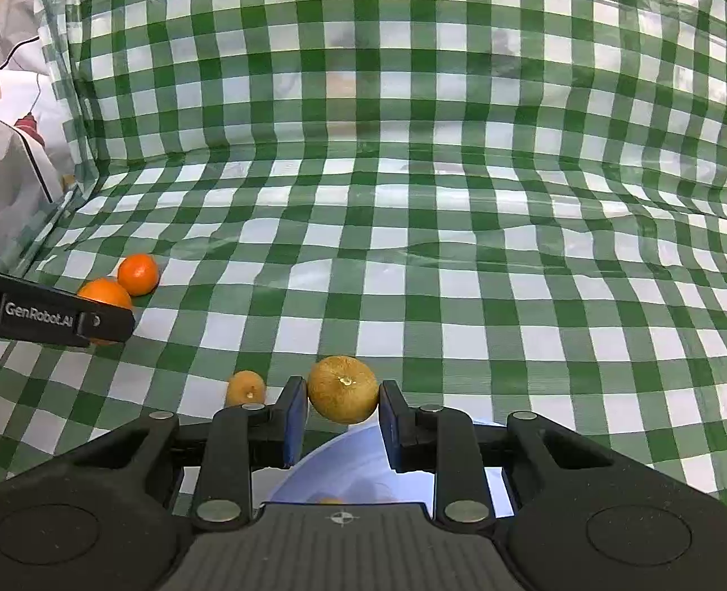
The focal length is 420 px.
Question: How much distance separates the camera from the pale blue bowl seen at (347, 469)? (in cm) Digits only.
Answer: 23.2

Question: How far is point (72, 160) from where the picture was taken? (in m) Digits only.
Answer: 0.432

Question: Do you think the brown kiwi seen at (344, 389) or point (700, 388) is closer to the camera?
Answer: brown kiwi seen at (344, 389)

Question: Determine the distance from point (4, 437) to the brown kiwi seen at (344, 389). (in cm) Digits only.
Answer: 30.4

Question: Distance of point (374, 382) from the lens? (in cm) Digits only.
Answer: 14.2

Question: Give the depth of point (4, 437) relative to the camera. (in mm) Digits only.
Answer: 229

